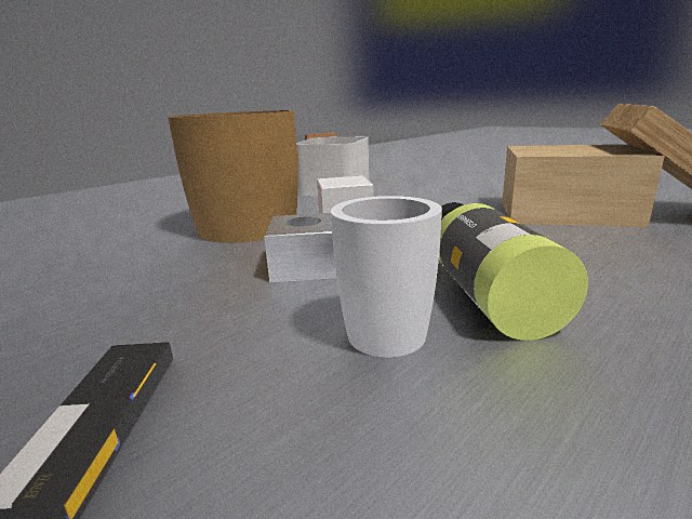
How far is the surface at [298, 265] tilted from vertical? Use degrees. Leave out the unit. 0
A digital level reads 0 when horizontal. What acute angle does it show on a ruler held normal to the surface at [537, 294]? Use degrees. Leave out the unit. 0
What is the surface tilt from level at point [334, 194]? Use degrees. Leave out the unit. 90
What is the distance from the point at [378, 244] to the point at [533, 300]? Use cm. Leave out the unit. 7
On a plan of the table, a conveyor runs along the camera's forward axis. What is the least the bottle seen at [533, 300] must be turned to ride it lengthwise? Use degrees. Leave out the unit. 5
